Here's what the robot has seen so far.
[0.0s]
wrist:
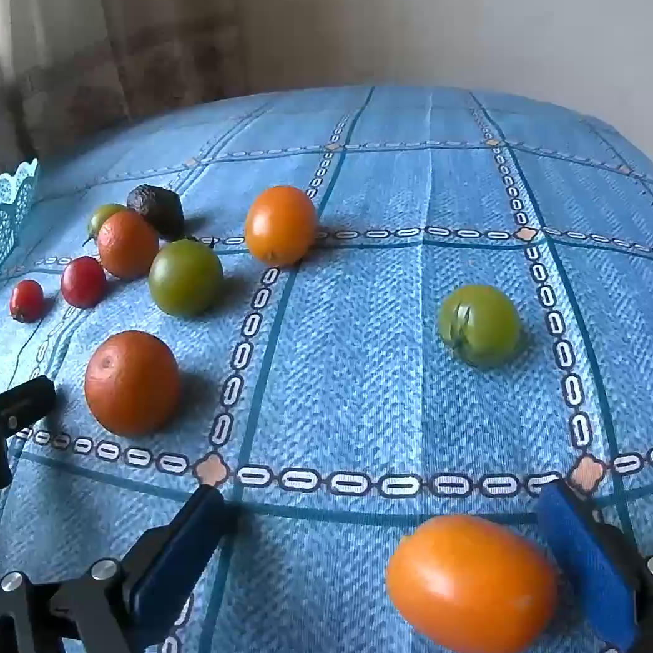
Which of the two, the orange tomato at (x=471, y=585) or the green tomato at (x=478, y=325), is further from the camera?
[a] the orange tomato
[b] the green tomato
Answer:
b
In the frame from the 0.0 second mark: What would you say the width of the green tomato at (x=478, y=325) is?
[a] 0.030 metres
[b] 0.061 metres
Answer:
a
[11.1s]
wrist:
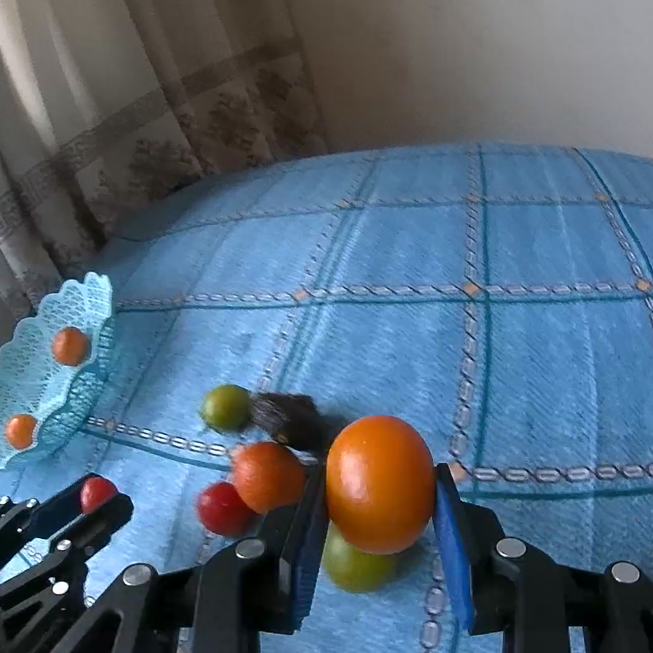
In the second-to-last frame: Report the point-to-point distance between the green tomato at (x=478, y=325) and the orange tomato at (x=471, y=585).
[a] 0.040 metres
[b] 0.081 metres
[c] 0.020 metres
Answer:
b
